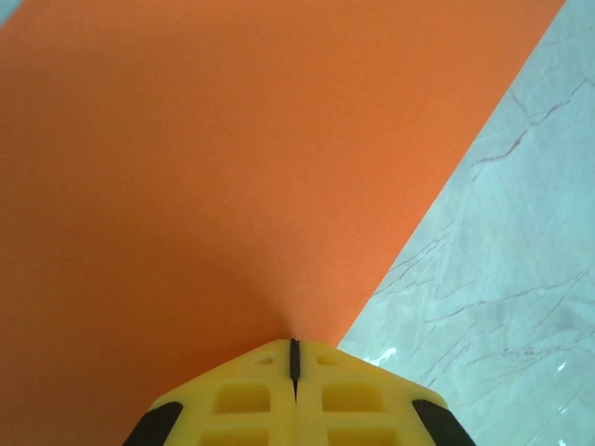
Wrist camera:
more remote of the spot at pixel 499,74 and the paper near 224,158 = spot at pixel 499,74
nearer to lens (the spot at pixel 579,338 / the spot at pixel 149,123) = spot at pixel 149,123
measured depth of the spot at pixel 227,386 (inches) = 2.8
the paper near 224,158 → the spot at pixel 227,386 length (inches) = 1.8
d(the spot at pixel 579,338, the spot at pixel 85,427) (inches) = 8.3
